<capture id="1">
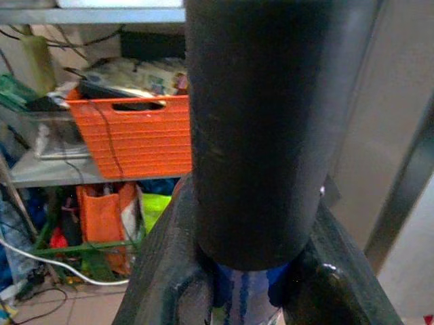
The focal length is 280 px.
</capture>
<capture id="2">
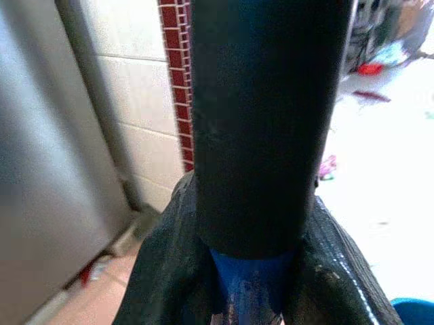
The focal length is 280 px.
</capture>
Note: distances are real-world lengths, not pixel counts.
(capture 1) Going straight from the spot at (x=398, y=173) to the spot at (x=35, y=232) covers 37.2 inches.
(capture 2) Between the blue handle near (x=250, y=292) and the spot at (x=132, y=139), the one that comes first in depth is the blue handle near (x=250, y=292).
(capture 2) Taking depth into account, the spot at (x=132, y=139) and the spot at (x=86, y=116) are 7.3 inches apart.
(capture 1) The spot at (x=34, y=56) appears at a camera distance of 29.1 inches.
